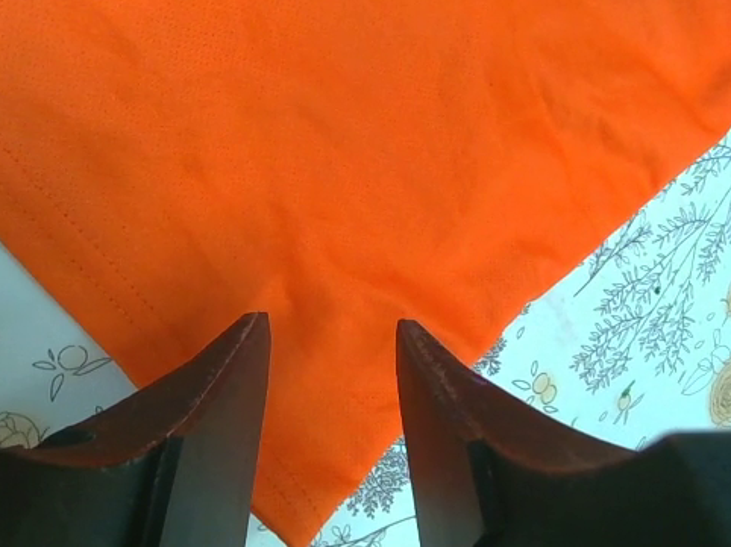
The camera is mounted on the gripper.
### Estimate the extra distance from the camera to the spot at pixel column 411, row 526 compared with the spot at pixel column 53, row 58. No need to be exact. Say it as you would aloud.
Ninety-two millimetres.

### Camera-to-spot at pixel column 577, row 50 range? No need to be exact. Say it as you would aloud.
Two hundred thirty-one millimetres.

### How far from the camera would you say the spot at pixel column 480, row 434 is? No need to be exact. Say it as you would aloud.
Seventy-nine millimetres.

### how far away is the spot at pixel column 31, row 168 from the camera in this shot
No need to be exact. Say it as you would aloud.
One hundred fifty millimetres.

